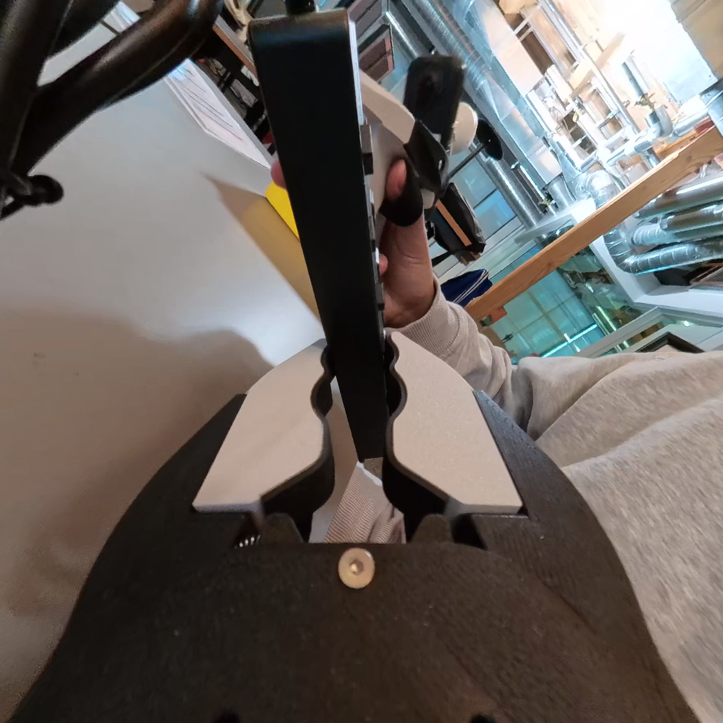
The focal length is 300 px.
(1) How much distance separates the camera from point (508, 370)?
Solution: 38.0 cm, roughly.
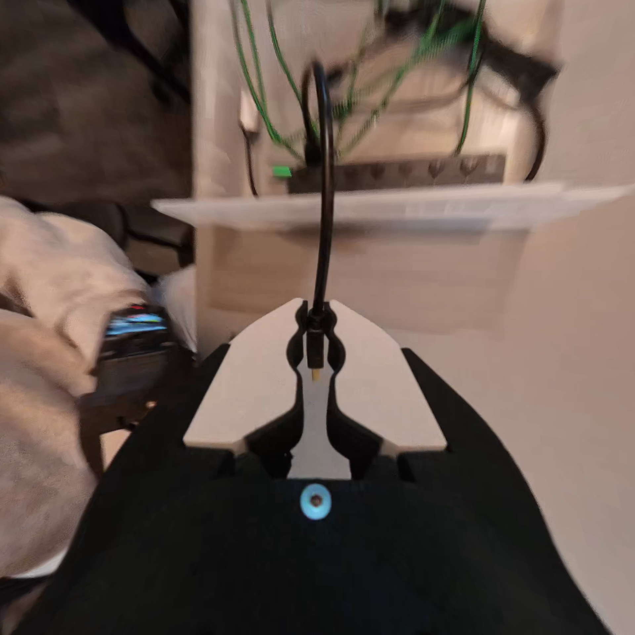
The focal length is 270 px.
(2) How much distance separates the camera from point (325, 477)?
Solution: 26.8 cm, roughly.
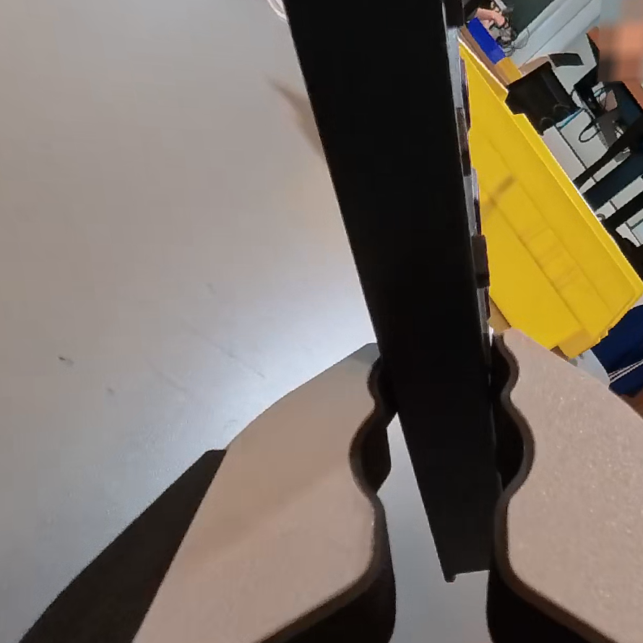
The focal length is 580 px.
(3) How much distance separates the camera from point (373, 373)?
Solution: 11.4 cm, roughly.
